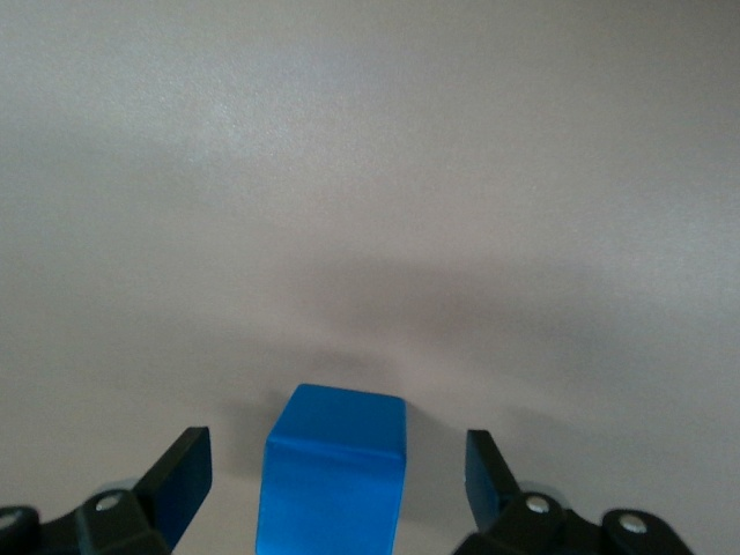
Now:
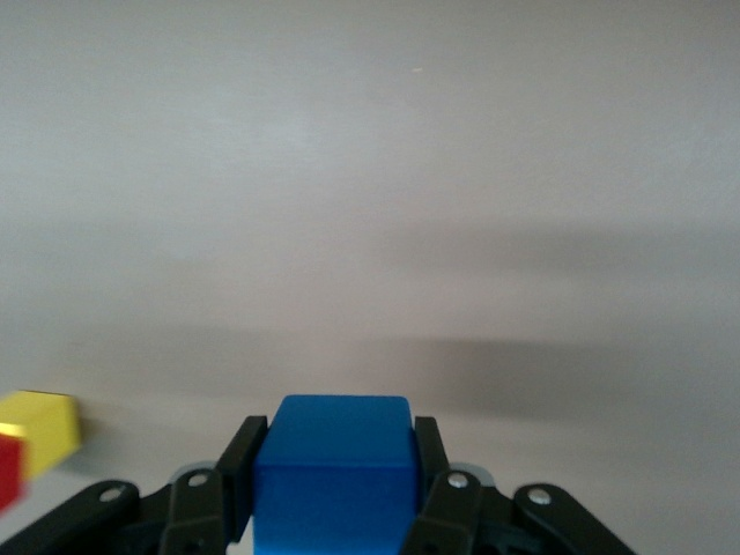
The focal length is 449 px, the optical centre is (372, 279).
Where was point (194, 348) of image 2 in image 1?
out of view
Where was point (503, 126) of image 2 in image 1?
[270, 87]
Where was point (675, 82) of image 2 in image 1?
[528, 98]
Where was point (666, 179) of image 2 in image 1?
[486, 239]
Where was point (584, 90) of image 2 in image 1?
[399, 68]
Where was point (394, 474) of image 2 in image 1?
moved
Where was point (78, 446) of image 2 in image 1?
out of view
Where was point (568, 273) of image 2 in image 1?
[320, 339]
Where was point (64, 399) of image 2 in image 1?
out of view
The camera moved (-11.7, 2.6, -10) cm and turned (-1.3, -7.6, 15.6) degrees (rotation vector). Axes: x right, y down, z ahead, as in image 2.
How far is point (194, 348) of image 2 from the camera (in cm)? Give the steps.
Same point in image 1: out of view, so can't triangulate
Depth by eye ≈ 34.2 cm
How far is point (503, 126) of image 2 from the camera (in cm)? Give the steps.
Same point in image 1: (270, 87)
Lens distortion: small
Corrected for the turn = (270, 87) rotated by (1.3, 7.6, -15.6) degrees = (282, 107)
Parallax in x = 282 − 503 = -221 px
Pixels from centre = 282 − 372 = -90 px
Depth = (focal length × move right − pixels from centre × move ahead) / parallax = (449 × (-11.7) − (-90) × (-10)) / (-221) = (-5253.3 − 900) / (-221) = -6153.3 / (-221) = 27.8 cm
